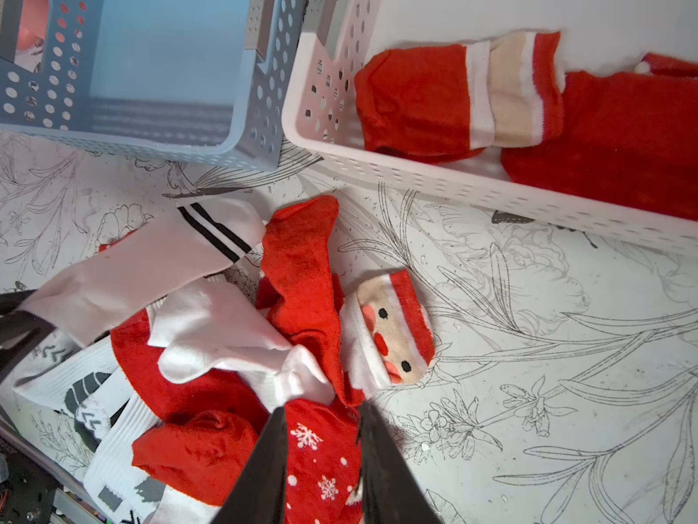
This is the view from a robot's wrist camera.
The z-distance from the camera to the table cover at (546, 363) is 225 millimetres.
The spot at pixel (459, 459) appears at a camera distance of 236 millimetres.
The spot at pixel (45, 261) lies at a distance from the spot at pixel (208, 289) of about 298 millimetres.
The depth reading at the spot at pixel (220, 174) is 284 millimetres.
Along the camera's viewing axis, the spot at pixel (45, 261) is 341 millimetres out.
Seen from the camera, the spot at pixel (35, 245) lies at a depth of 346 millimetres.
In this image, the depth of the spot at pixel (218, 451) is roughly 203 millimetres.
